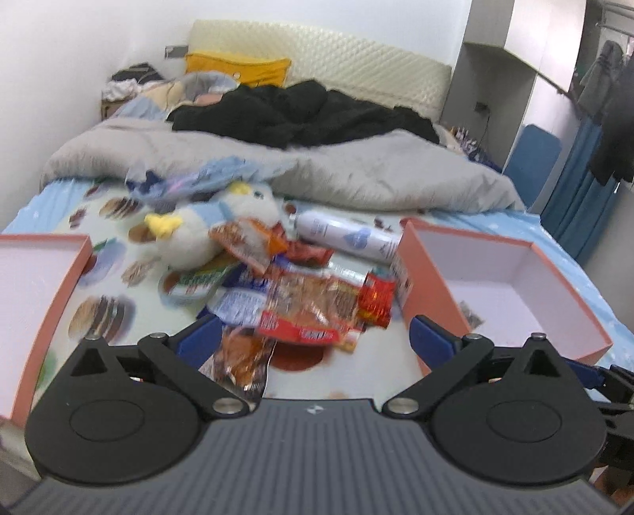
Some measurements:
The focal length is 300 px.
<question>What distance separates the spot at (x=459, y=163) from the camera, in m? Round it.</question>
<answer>0.87 metres from the camera.</answer>
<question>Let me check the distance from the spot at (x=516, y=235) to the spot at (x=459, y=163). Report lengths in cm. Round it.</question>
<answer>Straight line: 30 centimetres.</answer>
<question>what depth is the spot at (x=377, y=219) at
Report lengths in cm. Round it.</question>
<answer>69 centimetres from the camera.</answer>
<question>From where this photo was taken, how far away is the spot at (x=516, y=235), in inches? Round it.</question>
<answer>It's about 31 inches away.</answer>
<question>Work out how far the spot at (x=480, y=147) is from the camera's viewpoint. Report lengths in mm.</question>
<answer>About 1928 millimetres.</answer>
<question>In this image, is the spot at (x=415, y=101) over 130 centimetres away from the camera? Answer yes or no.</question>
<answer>Yes</answer>
